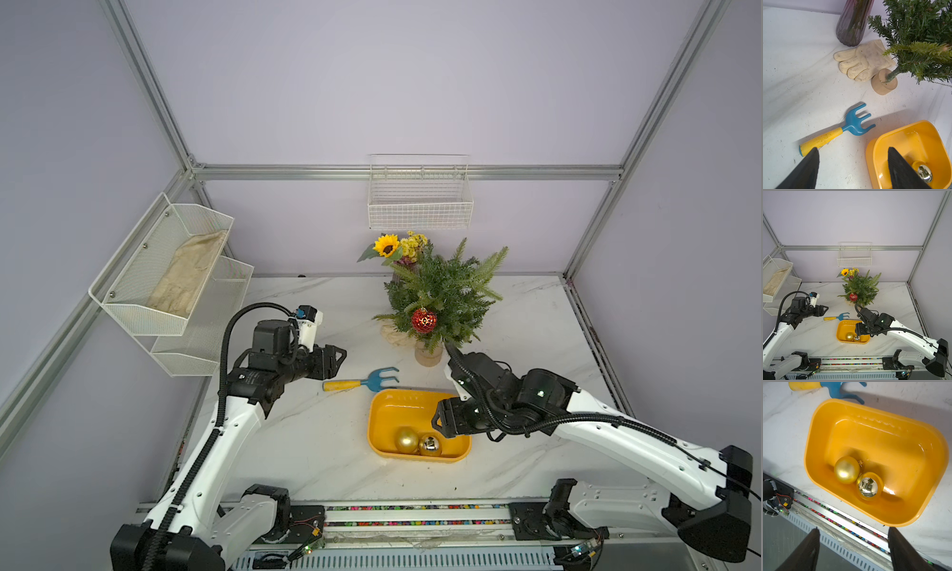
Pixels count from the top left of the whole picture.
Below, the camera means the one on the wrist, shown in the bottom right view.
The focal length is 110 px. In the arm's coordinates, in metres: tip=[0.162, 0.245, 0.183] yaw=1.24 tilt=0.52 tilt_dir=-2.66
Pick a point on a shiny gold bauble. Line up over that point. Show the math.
Shiny gold bauble: pixel (868, 486)
Where the gripper would land: (880, 490)
Error right in the picture ≈ -0.024 m
Error up in the picture ≈ 0.006 m
Picture right, in the arm's axes = (cos(yaw), sin(yaw)) = (cos(1.24), sin(1.24)) = (0.325, 0.946)
Picture up, in the arm's axes = (-sin(yaw), cos(yaw)) = (-0.946, 0.325)
Move = error right × picture right + error up × picture up = -0.024 × (0.325, 0.946) + 0.006 × (-0.946, 0.325) = (-0.013, -0.021) m
New position = tip + move = (0.162, 0.245) + (-0.013, -0.021) = (0.149, 0.224) m
Distance to move = √((-0.013)² + (-0.021)²) = 0.025 m
Lined up before moving (within 0.02 m)? 0.025 ≥ 0.02, so no
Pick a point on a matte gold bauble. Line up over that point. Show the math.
Matte gold bauble: pixel (846, 469)
Where the gripper would land: (880, 490)
Error right in the picture ≈ -0.071 m
Error up in the picture ≈ 0.038 m
Picture right, in the arm's axes = (cos(yaw), sin(yaw)) = (cos(1.24), sin(1.24)) = (0.325, 0.946)
Picture up, in the arm's axes = (-sin(yaw), cos(yaw)) = (-0.946, 0.325)
Move = error right × picture right + error up × picture up = -0.071 × (0.325, 0.946) + 0.038 × (-0.946, 0.325) = (-0.059, -0.055) m
New position = tip + move = (0.162, 0.245) + (-0.059, -0.055) = (0.103, 0.190) m
Distance to move = √((-0.059)² + (-0.055)²) = 0.081 m
Lined up before moving (within 0.02 m)? 0.081 ≥ 0.02, so no
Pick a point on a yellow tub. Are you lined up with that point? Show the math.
Yellow tub: pixel (935, 431)
Where the gripper would land: (880, 490)
Error right in the picture ≈ 0.080 m
Error up in the picture ≈ 0.096 m
Picture right, in the arm's axes = (cos(yaw), sin(yaw)) = (cos(1.24), sin(1.24)) = (0.325, 0.946)
Picture up, in the arm's axes = (-sin(yaw), cos(yaw)) = (-0.946, 0.325)
Move = error right × picture right + error up × picture up = 0.080 × (0.325, 0.946) + 0.096 × (-0.946, 0.325) = (-0.065, 0.107) m
New position = tip + move = (0.162, 0.245) + (-0.065, 0.107) = (0.097, 0.352) m
Distance to move = √((-0.065)² + 0.107²) = 0.125 m
Lined up (within 0.02 m)? 0.125 ≥ 0.02, so no
